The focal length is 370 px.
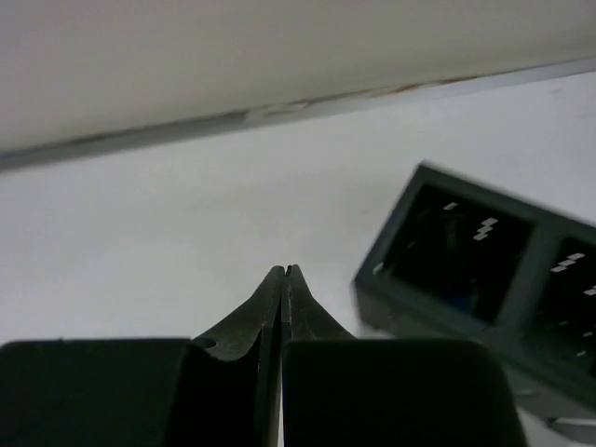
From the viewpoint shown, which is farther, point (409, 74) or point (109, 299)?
point (409, 74)

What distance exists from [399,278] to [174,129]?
0.41 meters

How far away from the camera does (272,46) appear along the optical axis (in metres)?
0.44

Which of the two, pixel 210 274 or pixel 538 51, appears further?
pixel 538 51

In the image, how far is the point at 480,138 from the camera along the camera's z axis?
0.42m

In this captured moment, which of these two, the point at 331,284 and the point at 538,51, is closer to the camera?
the point at 331,284

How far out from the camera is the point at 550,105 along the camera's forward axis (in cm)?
41.6

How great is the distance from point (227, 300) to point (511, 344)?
0.27 meters

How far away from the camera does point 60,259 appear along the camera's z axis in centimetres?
45.4

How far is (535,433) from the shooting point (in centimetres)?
29.0

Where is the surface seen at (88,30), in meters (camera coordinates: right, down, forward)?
(-0.244, -0.225, 0.418)

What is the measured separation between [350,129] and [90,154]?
376 mm

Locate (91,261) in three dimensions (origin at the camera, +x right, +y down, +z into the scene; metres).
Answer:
(-0.253, 0.043, 0.443)

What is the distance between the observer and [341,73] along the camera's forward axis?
0.48 metres

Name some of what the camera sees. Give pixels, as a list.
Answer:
- black slotted organizer (484, 280)

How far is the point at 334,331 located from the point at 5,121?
66.1 centimetres

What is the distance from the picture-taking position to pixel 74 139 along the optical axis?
56.7cm

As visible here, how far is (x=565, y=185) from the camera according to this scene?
37.2 cm
